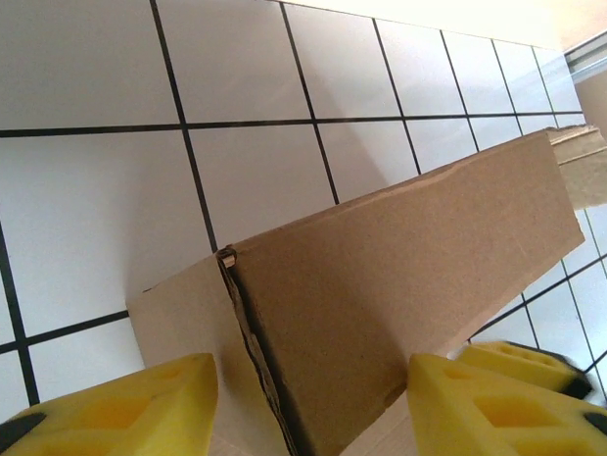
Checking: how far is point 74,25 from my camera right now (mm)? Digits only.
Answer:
215
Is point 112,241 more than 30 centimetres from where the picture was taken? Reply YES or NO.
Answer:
NO.
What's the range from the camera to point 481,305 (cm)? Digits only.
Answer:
12
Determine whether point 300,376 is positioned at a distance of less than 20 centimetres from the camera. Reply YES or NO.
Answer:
YES.
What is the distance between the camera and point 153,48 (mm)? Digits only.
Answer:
236
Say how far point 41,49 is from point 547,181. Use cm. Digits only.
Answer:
25
